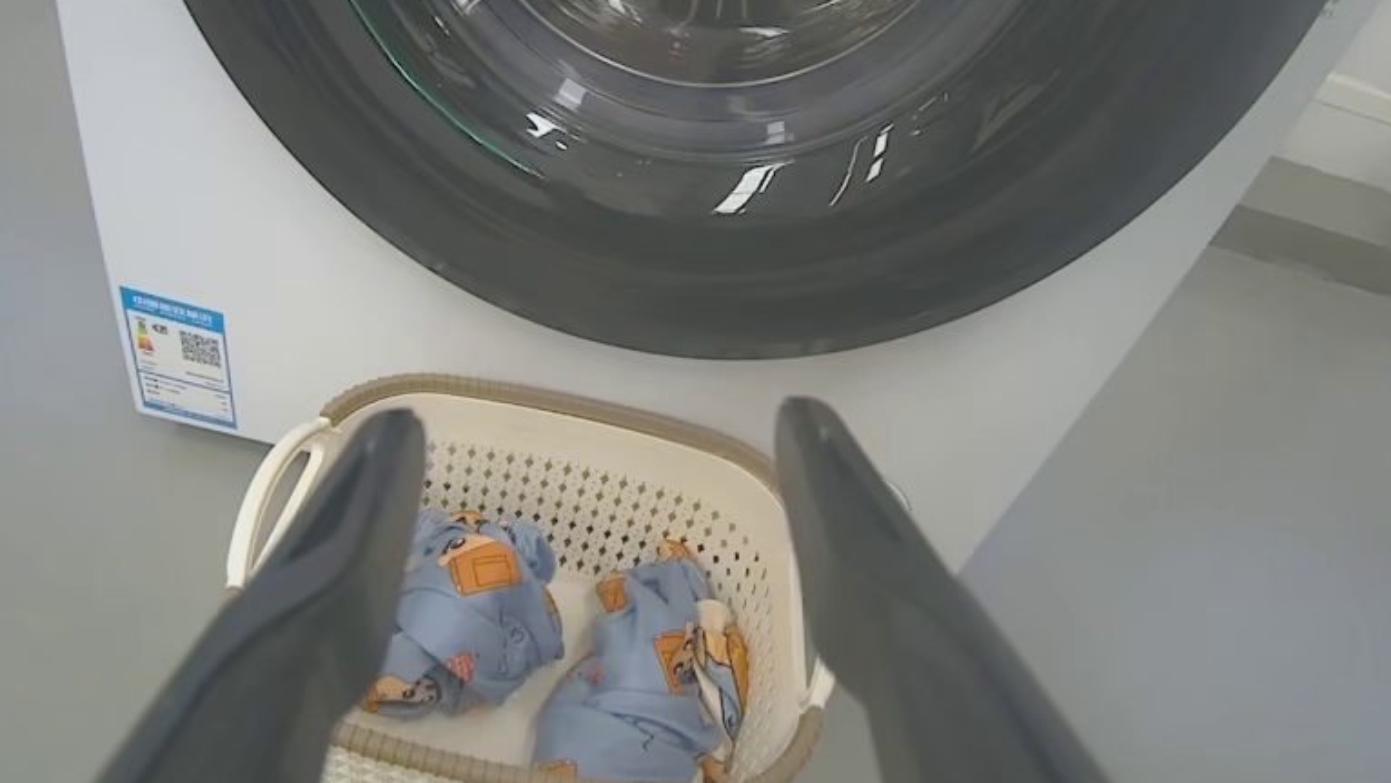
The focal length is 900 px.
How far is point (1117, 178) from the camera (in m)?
0.360
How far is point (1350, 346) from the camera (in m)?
1.036
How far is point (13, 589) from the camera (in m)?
0.510
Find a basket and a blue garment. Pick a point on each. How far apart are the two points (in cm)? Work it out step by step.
Basket: pixel (620, 476), depth ≈ 55.6 cm
Blue garment: pixel (474, 640), depth ≈ 44.9 cm
Offset in the image plane ≈ 9.3 cm
Depth offset = 55.6 - 44.9 = 10.7 cm
Total distance = √(offset in the image plane² + depth offset²) = √(9.3² + 10.7²) = 14.2 cm
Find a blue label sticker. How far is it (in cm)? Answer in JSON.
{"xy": [177, 340], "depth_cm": 55.3}
